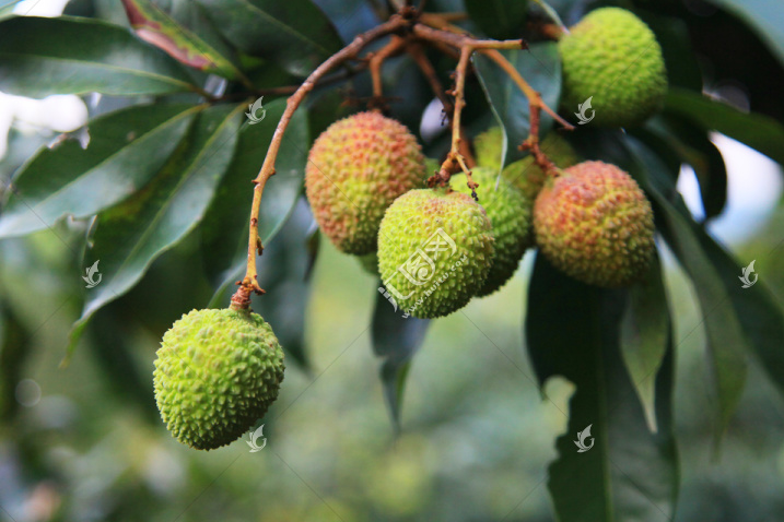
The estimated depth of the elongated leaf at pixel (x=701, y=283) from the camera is 249 mm.
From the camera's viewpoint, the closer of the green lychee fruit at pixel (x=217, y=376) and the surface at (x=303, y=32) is the green lychee fruit at pixel (x=217, y=376).
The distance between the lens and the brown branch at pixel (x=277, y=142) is 206 mm.
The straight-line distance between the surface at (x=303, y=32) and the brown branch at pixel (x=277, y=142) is 54 mm.
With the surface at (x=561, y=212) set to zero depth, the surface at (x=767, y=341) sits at 61 mm.
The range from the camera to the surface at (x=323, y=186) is 227 mm.
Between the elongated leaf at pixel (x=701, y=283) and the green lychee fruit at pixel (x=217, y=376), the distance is 128 mm.
